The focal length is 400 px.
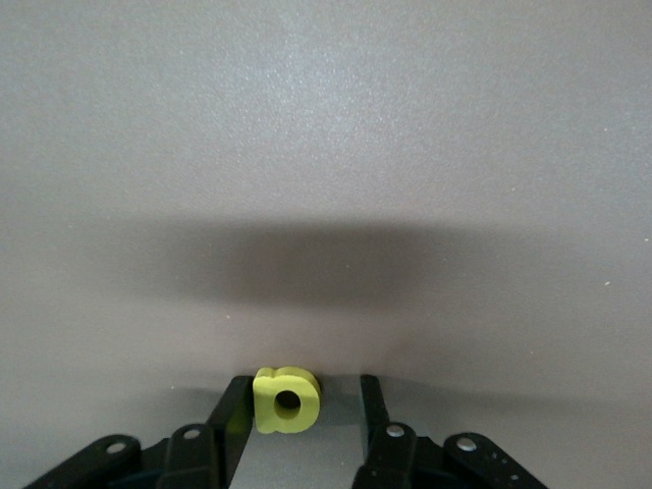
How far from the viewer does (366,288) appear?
148mm

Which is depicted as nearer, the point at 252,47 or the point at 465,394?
the point at 252,47

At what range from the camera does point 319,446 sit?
0.16 metres

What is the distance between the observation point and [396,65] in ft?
0.44

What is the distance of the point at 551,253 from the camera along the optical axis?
0.481 ft

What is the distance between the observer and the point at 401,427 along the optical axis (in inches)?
4.58

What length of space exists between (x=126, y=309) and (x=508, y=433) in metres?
0.16

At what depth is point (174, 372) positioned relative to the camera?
0.500 feet

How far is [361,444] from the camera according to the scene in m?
0.16

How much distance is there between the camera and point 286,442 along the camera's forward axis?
0.16 m

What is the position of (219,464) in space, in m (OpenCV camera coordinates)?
(-0.033, 0.065, 0.119)

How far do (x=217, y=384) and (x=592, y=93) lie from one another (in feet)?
0.57

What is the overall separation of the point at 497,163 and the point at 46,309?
175 millimetres

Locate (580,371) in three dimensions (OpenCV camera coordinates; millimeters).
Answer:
(100, 49, 155)

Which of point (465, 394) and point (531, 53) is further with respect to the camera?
point (465, 394)

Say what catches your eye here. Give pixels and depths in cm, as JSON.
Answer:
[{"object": "yellow letter", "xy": [286, 399], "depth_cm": 15.5}]

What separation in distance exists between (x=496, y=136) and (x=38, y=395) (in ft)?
0.65

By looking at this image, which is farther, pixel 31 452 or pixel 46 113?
pixel 31 452
